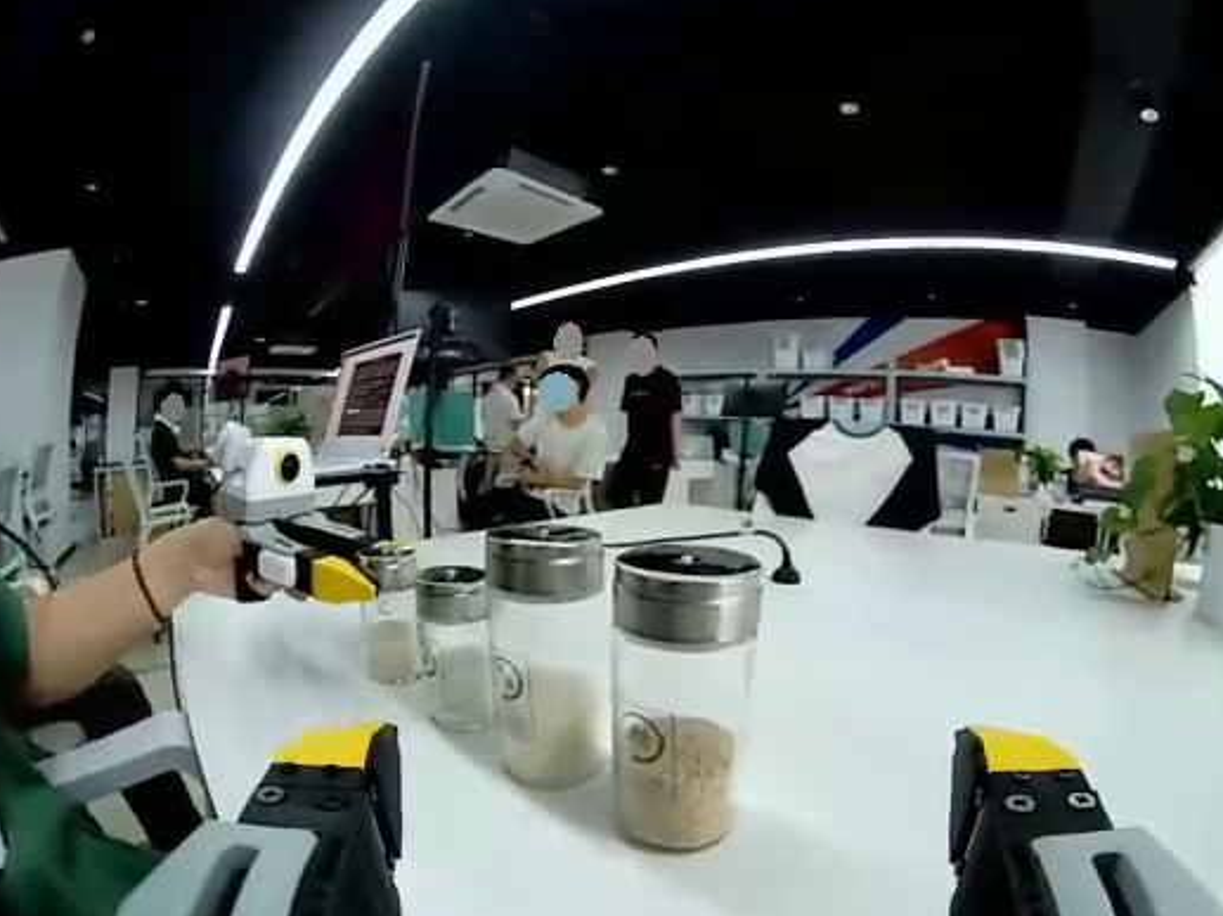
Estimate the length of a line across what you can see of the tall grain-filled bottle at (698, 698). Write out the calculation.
Real size ≈ 4.8 cm
Endpoints: (613, 698), (748, 698)
Size in pixels = 748 − 613 = 135 px
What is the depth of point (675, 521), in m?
1.04
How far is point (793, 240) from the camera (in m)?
3.62
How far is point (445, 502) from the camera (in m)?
2.29
